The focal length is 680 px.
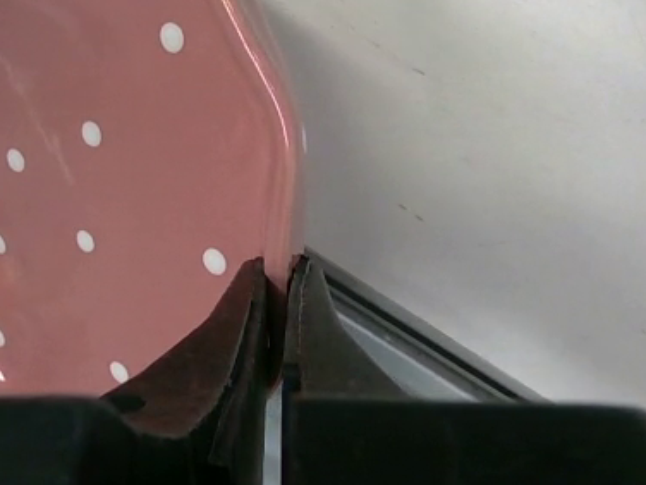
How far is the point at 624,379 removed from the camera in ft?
0.864

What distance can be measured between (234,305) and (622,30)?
7.10 inches

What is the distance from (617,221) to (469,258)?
5.4 centimetres

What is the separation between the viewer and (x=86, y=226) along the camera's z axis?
6.80 inches

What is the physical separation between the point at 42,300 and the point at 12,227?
0.071ft

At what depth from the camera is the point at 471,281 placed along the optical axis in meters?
0.259

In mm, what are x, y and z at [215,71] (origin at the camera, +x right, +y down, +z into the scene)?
(-23, -37, 142)

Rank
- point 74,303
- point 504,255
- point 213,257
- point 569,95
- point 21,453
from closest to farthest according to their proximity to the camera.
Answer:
point 21,453, point 213,257, point 74,303, point 569,95, point 504,255

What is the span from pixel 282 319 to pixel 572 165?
0.551 feet

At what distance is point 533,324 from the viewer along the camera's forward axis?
0.261 meters

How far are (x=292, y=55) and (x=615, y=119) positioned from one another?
11.6 centimetres

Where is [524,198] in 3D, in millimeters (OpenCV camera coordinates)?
(73, -16, 247)

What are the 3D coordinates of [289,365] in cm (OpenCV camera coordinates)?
(-0.5, 1.6, 9.1)

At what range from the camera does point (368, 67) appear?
24.0 centimetres

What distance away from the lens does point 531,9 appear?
0.227 metres

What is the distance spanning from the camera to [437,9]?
23.1 cm

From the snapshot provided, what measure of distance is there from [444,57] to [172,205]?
12.3cm

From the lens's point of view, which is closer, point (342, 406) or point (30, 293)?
point (342, 406)

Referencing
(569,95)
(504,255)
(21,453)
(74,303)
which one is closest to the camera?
(21,453)

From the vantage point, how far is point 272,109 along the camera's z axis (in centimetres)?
13.4

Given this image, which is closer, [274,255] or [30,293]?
[274,255]

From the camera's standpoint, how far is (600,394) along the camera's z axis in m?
0.266

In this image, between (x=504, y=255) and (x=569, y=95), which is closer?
(x=569, y=95)
